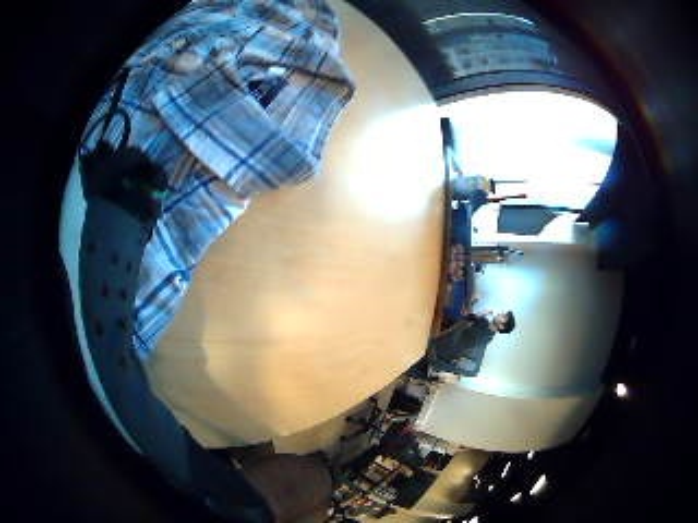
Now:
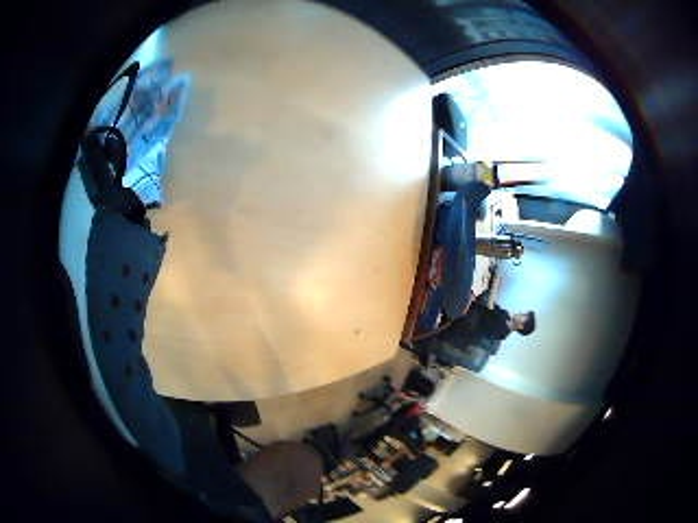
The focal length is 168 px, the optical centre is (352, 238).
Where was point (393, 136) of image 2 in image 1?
[424, 138]
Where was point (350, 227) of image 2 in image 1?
[407, 208]
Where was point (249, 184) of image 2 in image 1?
[339, 121]
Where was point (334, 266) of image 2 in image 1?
[397, 248]
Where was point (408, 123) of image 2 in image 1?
[430, 131]
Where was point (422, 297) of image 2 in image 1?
[445, 294]
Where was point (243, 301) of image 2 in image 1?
[309, 285]
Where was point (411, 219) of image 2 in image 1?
[436, 215]
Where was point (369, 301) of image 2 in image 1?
[415, 295]
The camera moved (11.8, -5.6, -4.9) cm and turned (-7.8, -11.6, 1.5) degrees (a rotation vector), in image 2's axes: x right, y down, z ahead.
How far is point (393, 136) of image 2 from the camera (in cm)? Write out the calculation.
Same point in image 1: (424, 138)
Lens distortion: too large to triangulate
Estimated depth ≈ 27.9 cm
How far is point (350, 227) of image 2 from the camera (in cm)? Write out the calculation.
Same point in image 1: (407, 208)
Lens distortion: small
Corrected for the turn = (407, 208) rotated by (7.8, 11.6, -1.5) degrees = (450, 177)
Shift in x = 450 − 350 = 100 px
Pixels from centre = 450 − 352 = 98 px
Depth = (focal length × move right − pixels from centre × move ahead) / shift = (168 × 11.8 − 98 × (-4.9)) / 100 = (1982.4 − (-480.2)) / 100 = 2462.6 / 100 = 24.6 cm
